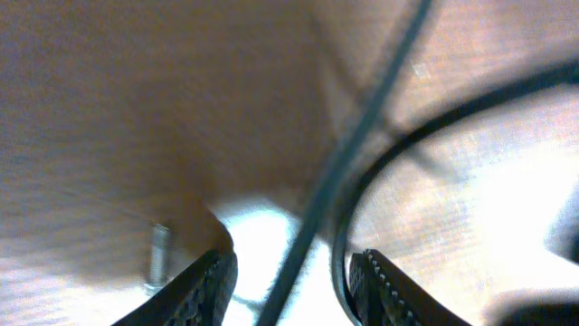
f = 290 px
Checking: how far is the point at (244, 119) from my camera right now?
About 8.3 centimeters from the camera.
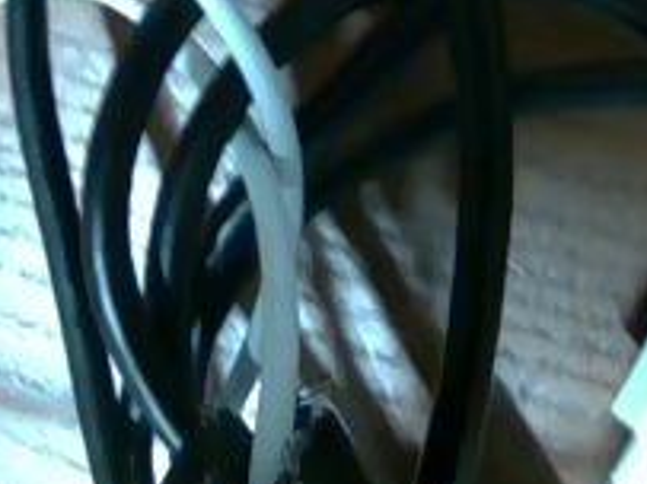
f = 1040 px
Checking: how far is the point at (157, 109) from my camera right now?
About 12.3 centimeters from the camera.
